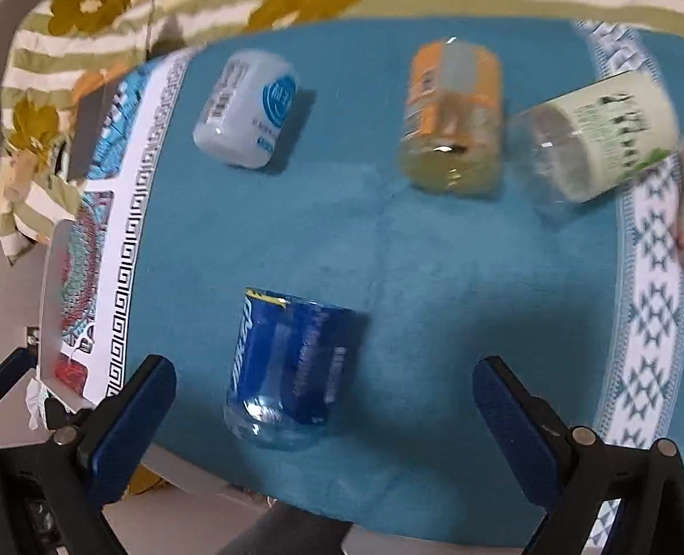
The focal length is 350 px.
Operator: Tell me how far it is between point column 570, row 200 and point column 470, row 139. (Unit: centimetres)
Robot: roughly 8.0cm
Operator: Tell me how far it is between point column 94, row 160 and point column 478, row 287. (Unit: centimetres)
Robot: roughly 42.9cm
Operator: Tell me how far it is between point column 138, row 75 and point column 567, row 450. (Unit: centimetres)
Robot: roughly 50.3cm
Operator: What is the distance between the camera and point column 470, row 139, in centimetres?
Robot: roughly 15.8cm
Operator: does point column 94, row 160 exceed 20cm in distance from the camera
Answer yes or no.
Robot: yes
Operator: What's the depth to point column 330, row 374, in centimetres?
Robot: roughly 19.0cm
